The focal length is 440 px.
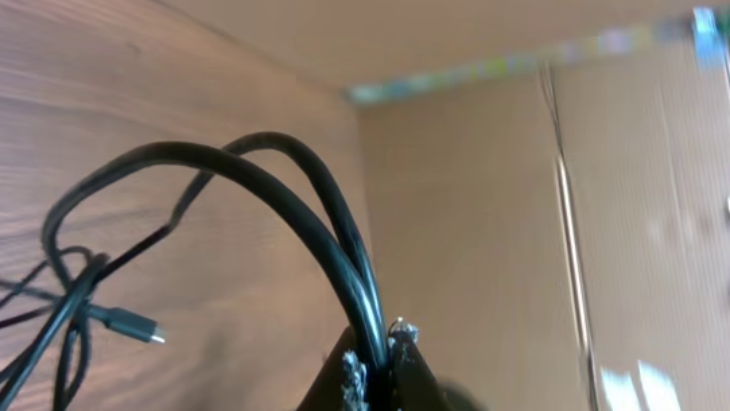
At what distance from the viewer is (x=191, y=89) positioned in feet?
1.89

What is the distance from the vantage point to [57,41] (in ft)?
1.40

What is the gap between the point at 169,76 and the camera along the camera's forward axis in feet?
1.78

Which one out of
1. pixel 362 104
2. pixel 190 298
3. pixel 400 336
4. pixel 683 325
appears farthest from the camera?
pixel 362 104

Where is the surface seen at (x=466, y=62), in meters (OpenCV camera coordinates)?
(0.209, -0.293, 0.881)

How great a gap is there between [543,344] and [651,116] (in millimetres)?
491

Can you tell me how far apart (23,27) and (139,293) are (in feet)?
0.90

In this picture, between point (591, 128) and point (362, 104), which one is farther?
point (362, 104)

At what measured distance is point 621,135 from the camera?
819 mm

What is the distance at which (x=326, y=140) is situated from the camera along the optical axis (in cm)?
89.3

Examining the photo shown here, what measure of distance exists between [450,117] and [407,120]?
10.1cm

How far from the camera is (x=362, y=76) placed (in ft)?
2.93

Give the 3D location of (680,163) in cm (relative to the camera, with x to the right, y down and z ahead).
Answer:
(58.6, -7.7, 77.8)

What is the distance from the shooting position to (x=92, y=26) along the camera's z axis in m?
0.46

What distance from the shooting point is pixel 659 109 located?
2.598 ft

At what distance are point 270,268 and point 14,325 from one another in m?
0.34

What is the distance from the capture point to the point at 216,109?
0.61m

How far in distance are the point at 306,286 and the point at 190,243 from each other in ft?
0.86

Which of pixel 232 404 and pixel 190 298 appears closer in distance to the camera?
pixel 190 298

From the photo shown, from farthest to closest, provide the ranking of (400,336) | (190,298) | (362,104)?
(362,104)
(190,298)
(400,336)

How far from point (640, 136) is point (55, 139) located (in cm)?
90.5

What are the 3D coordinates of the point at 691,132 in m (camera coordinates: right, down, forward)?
(0.603, -0.134, 0.771)

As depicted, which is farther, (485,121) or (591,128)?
(485,121)
